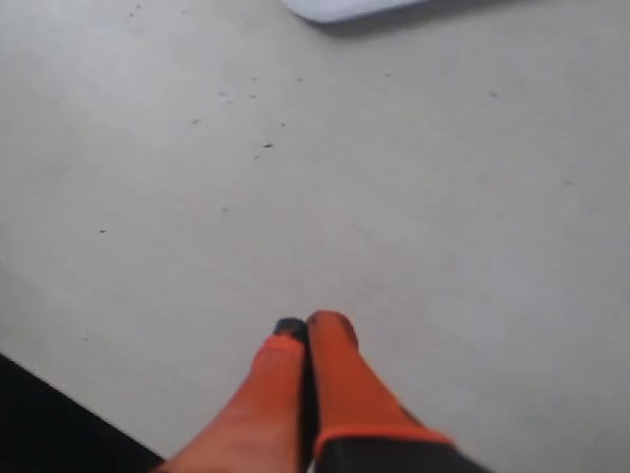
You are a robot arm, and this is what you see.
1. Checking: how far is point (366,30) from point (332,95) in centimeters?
3
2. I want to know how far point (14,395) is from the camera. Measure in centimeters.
30
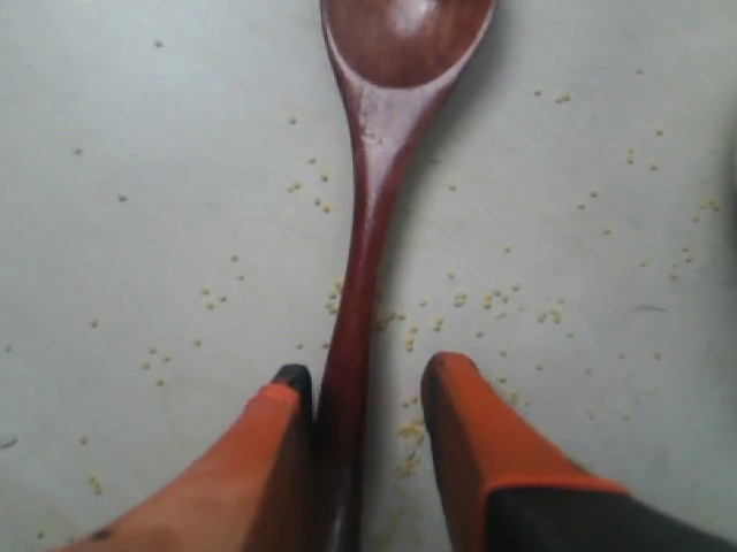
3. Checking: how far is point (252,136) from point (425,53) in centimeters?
4
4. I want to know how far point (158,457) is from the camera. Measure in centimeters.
14
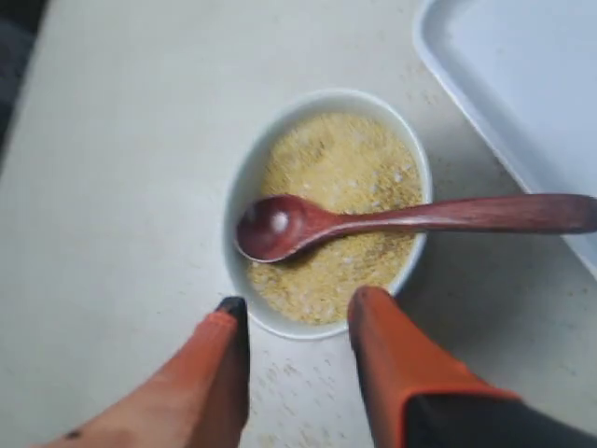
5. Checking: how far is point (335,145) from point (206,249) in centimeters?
15
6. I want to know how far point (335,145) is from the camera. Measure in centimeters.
24
